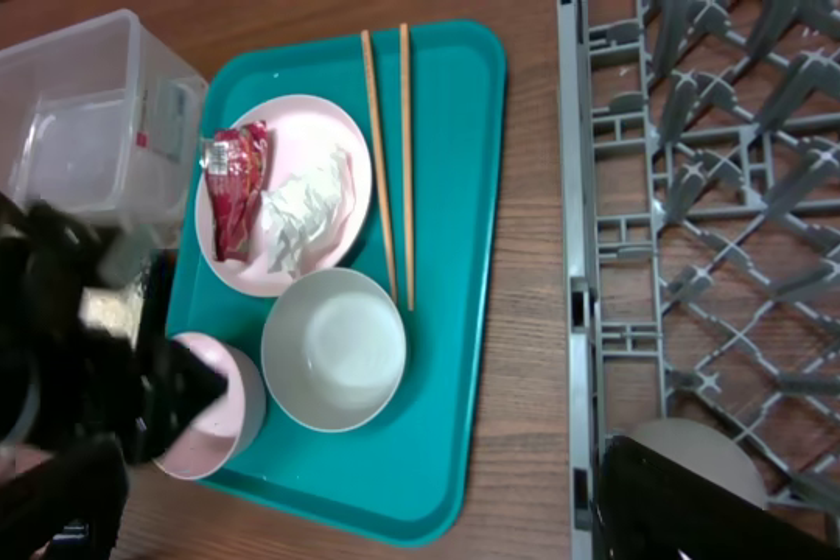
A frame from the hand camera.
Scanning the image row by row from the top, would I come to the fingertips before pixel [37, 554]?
yes
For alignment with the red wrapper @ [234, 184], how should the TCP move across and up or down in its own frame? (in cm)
left: 11.9 / down: 4.5
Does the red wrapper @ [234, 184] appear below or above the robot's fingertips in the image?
above
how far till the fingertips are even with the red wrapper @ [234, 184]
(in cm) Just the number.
39.1
